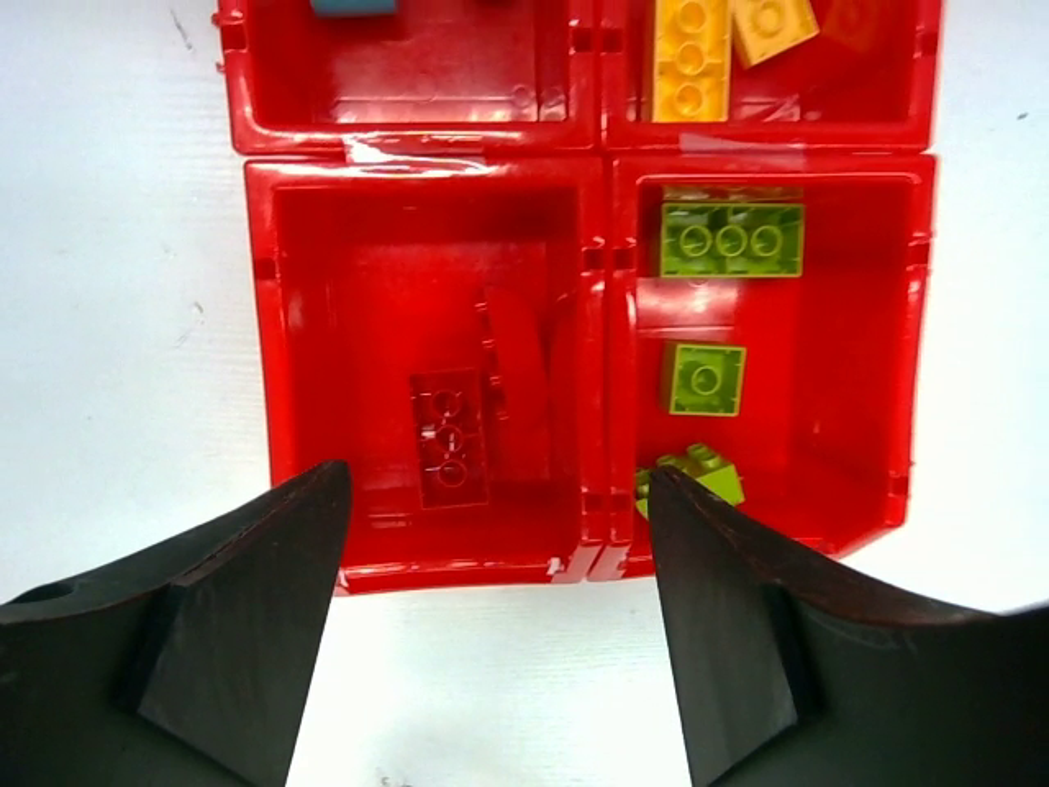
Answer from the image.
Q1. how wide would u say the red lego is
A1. roughly 31 millimeters

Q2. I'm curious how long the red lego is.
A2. roughly 62 millimeters

